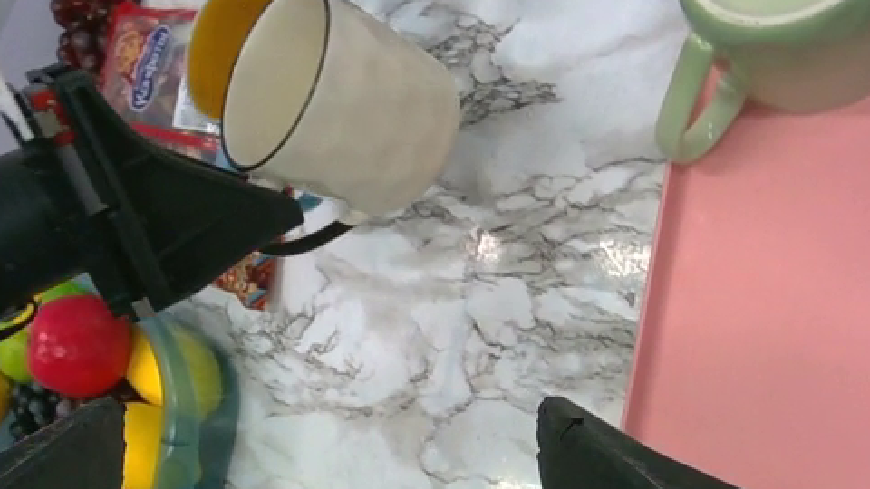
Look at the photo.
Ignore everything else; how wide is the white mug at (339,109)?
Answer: 79 mm
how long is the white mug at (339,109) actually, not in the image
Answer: 114 mm
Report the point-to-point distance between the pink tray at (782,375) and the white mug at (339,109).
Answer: 229 mm
